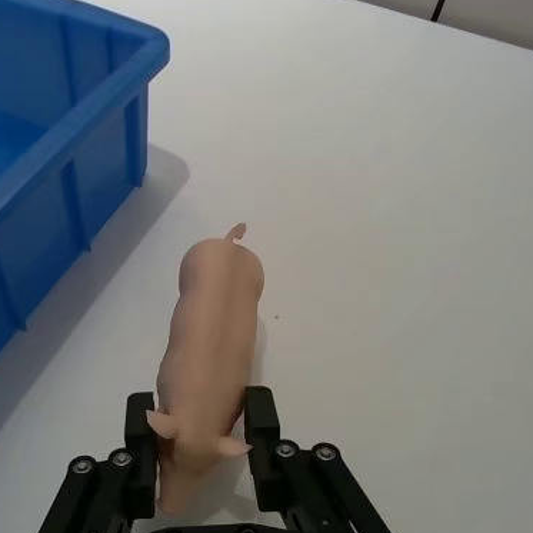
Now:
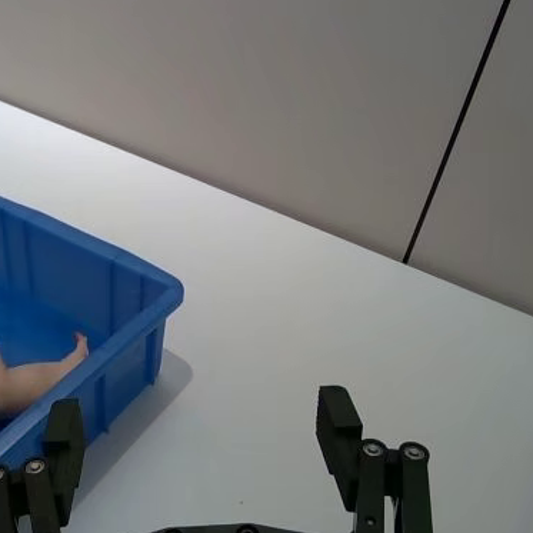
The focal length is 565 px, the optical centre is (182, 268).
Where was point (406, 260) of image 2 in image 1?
[435, 18]
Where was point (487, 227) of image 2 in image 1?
out of view
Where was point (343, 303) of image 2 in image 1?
[366, 73]
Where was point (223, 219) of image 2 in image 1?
out of view
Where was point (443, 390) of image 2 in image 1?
[502, 161]
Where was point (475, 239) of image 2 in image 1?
out of view
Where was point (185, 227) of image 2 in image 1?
[154, 3]
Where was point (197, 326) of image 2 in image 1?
[187, 115]
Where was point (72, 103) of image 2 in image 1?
out of view
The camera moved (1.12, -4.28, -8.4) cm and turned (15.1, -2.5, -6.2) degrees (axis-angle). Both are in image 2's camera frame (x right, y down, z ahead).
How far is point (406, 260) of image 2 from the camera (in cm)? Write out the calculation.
Match in image 1: (435, 18)
Lens distortion: small
Corrected for the turn = (435, 18) rotated by (-15.1, 2.5, 6.2) degrees = (463, 205)
Disparity in x = 463 - 406 = 57 px
Pixels from centre = 463 - 182 = 281 px
Depth = (focal length · move right - pixels from centre · move ahead) / disparity = (565 · 1.12 - 281 · (-8.4)) / 57 = (632.8 - (-2360.4)) / 57 = 2993.2 / 57 = 52.5 cm
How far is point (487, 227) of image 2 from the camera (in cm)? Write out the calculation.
Match in image 1: out of view, so can't triangulate
Depth by eye ≈ 46.1 cm
